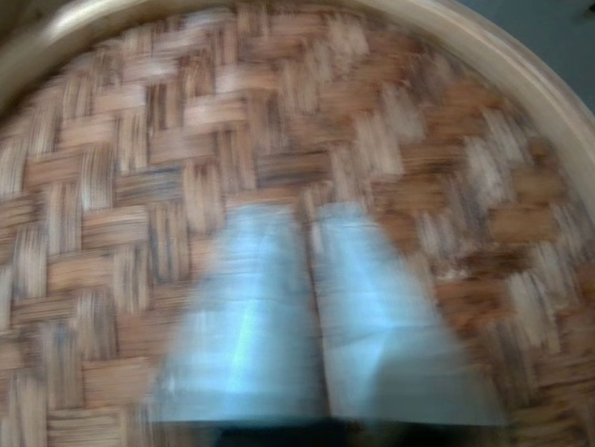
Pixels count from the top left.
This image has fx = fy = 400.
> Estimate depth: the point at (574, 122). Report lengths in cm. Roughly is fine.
14
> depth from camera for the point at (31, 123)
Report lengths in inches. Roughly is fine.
6
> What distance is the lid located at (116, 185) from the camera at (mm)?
140
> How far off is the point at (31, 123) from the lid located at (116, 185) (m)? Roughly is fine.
0.05
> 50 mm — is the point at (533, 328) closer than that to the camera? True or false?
false
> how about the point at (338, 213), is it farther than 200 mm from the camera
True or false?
false
